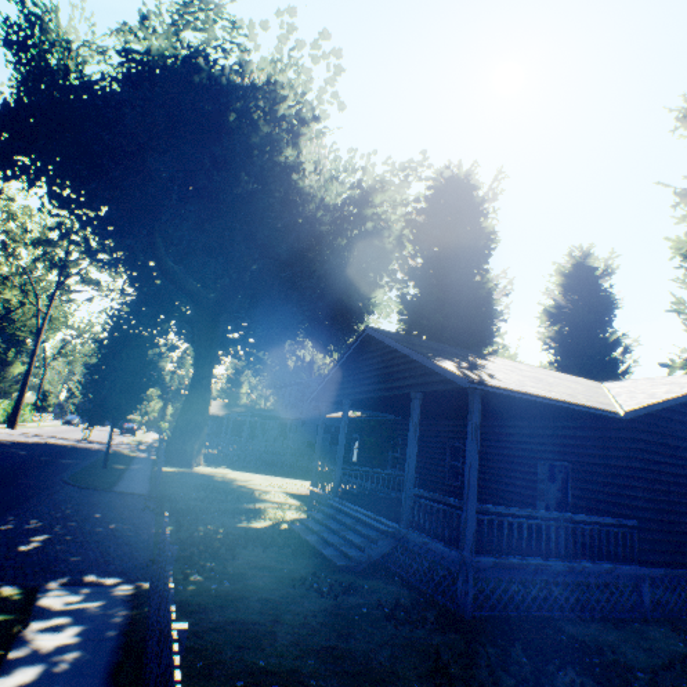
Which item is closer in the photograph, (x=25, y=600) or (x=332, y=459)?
(x=25, y=600)

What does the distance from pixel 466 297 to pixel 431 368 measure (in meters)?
13.6

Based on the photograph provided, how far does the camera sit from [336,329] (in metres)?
31.6

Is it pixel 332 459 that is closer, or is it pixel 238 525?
pixel 238 525

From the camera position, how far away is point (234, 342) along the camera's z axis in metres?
38.1

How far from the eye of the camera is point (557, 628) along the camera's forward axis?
8.99 m

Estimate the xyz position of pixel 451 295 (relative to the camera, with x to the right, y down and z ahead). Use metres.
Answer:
(5.99, -2.76, 24.42)

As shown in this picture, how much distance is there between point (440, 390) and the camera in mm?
11161

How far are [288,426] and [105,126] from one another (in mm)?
30586

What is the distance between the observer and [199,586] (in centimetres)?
855

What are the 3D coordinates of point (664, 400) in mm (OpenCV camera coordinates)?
(7997, 1373, 11137)

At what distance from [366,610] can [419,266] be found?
70.4 feet

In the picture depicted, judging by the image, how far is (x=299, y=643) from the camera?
683 centimetres

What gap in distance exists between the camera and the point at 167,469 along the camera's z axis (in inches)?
1087

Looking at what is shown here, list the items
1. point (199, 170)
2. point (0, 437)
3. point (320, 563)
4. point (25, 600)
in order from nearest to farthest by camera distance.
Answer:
point (25, 600), point (320, 563), point (199, 170), point (0, 437)

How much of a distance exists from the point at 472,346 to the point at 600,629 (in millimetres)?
15142

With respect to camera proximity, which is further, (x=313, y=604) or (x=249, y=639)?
(x=313, y=604)

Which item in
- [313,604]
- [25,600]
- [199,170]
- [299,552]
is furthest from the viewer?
[199,170]

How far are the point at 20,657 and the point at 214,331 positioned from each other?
1129 inches

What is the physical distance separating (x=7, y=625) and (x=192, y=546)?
550cm

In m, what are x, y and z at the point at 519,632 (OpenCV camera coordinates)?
(3.21, 5.25, 8.46)

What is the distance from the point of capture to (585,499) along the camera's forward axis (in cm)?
1243

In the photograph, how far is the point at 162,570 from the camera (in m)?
5.99
